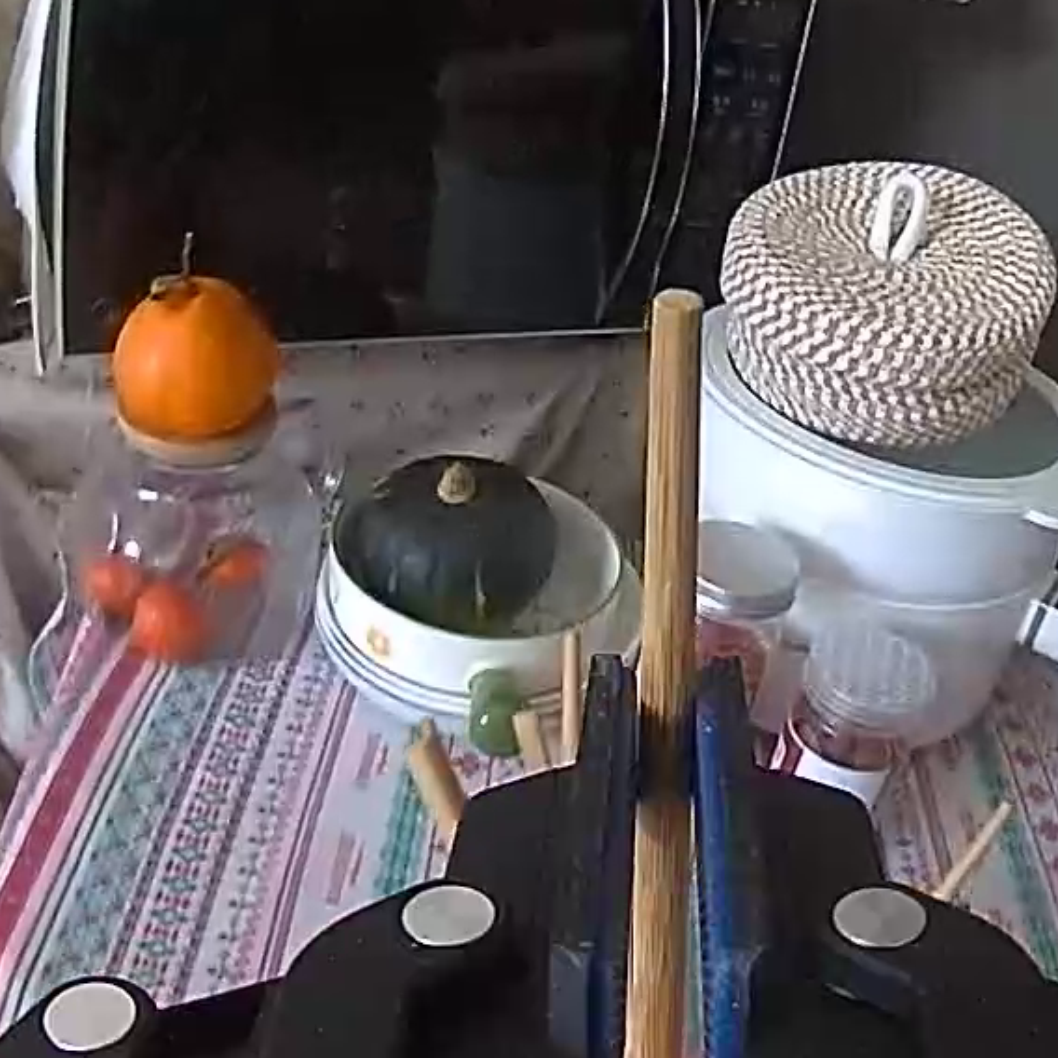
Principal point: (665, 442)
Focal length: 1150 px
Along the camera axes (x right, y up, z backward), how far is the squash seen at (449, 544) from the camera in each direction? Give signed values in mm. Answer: (-107, -64, -548)
